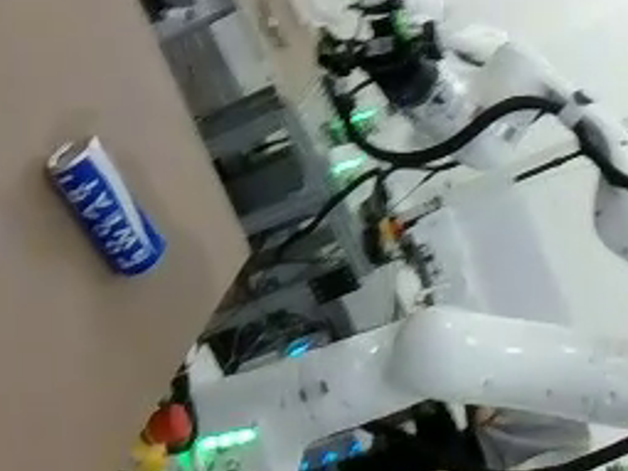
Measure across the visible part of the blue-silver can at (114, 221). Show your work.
True span ≈ 14.1 cm
Edges: (64, 145), (147, 271)
Apparent span = √((147 - 64)² + (271 - 145)²) = 151 px
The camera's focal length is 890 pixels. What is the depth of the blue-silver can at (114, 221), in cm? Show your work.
Depth = focal length · true span / apparent span = 890 · 14.1 / 151 = 83.1 cm
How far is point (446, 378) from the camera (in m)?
1.011
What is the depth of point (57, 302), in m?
0.708
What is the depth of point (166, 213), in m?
1.007
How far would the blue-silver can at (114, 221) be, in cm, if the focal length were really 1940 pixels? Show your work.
Depth = focal length · true span / apparent span = 1940 · 14.1 / 151 = 181.2 cm
